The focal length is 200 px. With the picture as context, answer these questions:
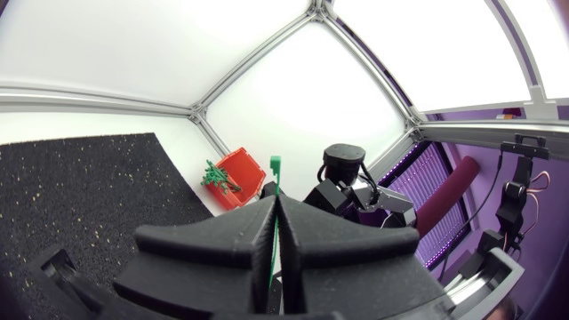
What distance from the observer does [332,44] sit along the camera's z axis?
0.806 metres

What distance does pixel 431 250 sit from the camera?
2448mm

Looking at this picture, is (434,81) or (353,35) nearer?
(434,81)

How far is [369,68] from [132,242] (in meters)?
0.979

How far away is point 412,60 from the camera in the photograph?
542 mm

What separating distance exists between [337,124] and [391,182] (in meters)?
2.141

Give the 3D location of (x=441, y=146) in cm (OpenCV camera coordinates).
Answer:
(247.4, 2.1, 227.4)

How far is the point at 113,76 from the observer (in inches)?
14.30

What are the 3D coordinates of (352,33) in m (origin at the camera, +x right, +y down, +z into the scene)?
(0.361, -0.527, 0.799)

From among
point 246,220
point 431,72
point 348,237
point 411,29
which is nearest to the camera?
point 348,237

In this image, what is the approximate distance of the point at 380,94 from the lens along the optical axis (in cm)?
80.0

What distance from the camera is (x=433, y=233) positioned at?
2419 millimetres

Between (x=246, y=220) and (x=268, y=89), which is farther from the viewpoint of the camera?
(x=268, y=89)

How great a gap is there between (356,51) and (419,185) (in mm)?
2604

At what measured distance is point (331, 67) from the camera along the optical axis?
0.816 meters

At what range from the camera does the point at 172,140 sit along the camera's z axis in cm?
61.2

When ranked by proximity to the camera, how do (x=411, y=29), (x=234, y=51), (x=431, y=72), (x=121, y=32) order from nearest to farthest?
(x=121, y=32) < (x=411, y=29) < (x=431, y=72) < (x=234, y=51)

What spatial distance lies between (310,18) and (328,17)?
0.273 ft

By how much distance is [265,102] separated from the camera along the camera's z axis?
863mm

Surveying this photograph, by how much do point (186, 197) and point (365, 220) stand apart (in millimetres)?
1923

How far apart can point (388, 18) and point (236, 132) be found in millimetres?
764

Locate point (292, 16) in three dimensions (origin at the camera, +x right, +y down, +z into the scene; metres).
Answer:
(0.075, -0.572, 0.766)

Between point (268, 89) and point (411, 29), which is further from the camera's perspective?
point (268, 89)
